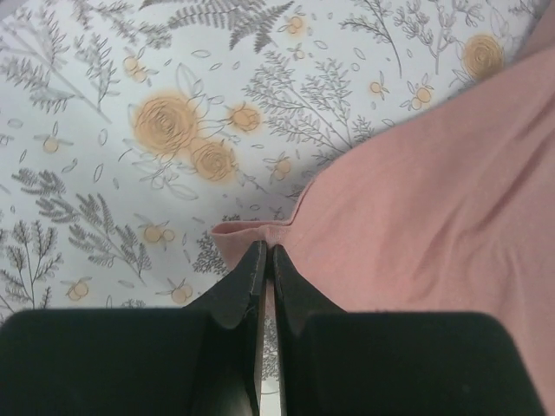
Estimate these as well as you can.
**Which is closest to the camera between the surface at (310,186) and the surface at (497,136)?**
surface at (310,186)

**What's the distance from my viewpoint to the surface at (204,216)? I need it in m. Leave out the unit.**
0.244

**How far off is the surface at (497,136) from the surface at (55,119)? I need it in m. Leave out the unit.**
0.334

**Out of the surface at (291,236) and the surface at (278,93), which one is the farther away?**
surface at (278,93)

**What distance is the surface at (55,119) from the camera at? I need it in m. Leave out the unit.**
0.227

**What's the camera's distance to the surface at (116,29)? I need it in m. Leave out the unit.**
0.233

**how far between the surface at (278,93) and the surface at (310,186)
I need it in m. Leave out the unit.**
0.080

